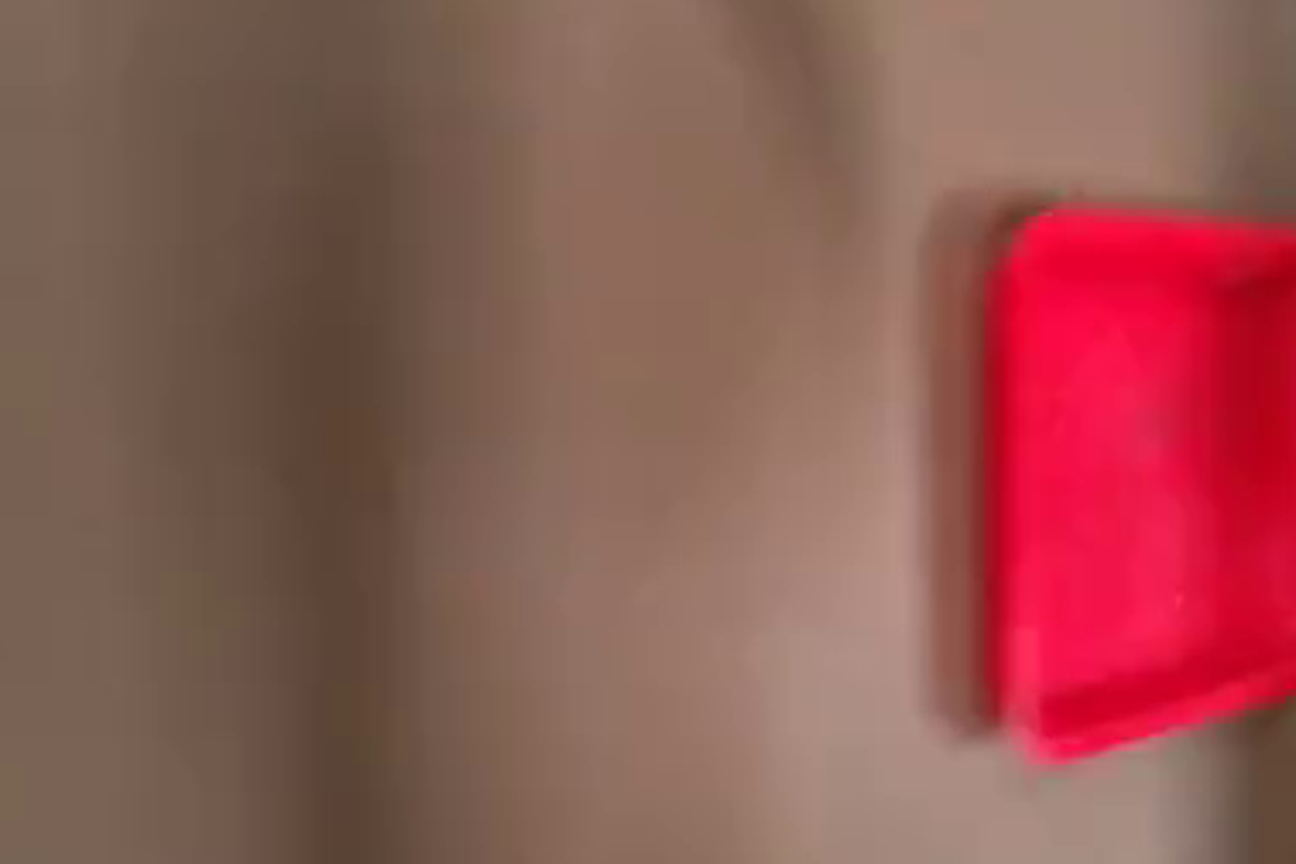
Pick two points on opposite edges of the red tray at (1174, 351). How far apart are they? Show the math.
Physical size ≈ 26.1 cm
Edge pixels: (1168, 729), (1174, 219)
Size in the image = √((1174 - 1168)² + (729 - 219)²) = 510 px
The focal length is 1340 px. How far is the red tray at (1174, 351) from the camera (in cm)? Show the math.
Depth = focal length · physical size / size in the image = 1340 · 26.1 / 510 = 68.6 cm
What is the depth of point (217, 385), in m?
0.415
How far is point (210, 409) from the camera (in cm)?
41.4
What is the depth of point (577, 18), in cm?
48.9
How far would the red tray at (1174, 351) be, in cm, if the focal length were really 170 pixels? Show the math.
Depth = focal length · physical size / size in the image = 170 · 26.1 / 510 = 8.7 cm
